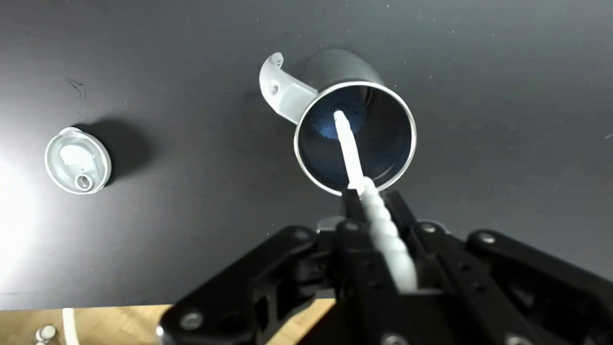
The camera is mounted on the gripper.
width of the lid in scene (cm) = 9.4
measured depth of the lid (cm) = 48.9
